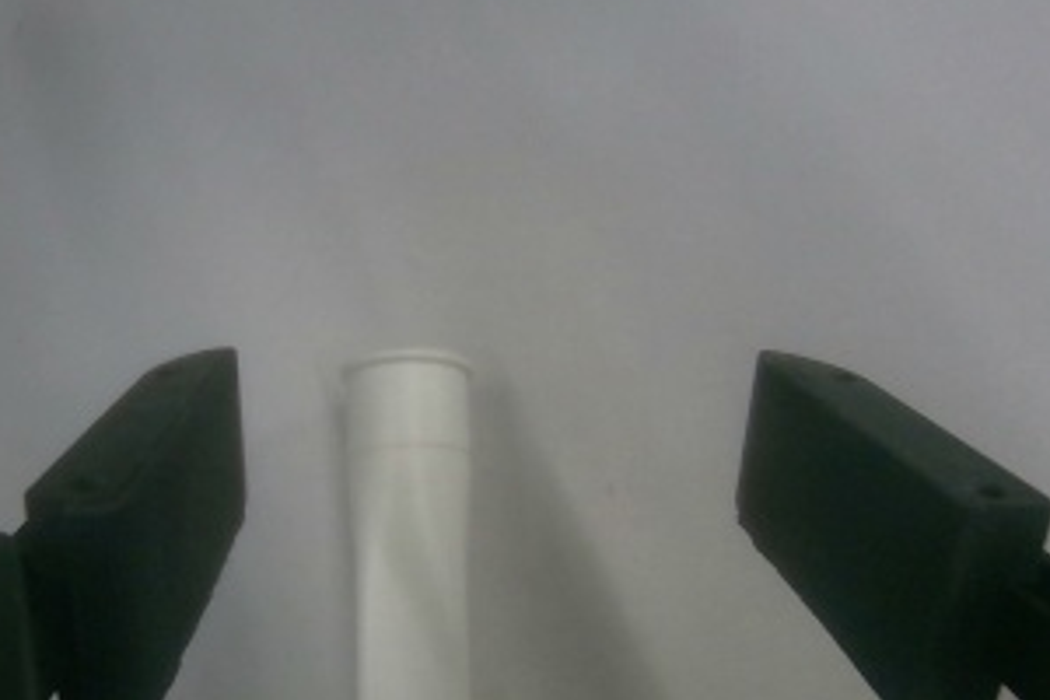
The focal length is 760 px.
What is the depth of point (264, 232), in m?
0.186
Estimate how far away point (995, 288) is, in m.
0.172
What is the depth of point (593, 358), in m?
0.170
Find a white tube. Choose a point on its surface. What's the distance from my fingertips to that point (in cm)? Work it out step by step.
Where the fingertips would meet: at (482, 387), depth ~ 11.2 cm
White tube: at (414, 533), depth ~ 13.5 cm
Ahead = object depth - fingertip depth = 13.5 - 11.2 = 2.3 cm
Right of the fingertips ~ -1.0 cm
Down from the fingertips ~ 2.7 cm
Straight-line distance = sqrt(ahead**2 + right**2 + down**2) = sqrt(2.3**2 + (-1.0)**2 + 2.7**2) = 3.7 cm
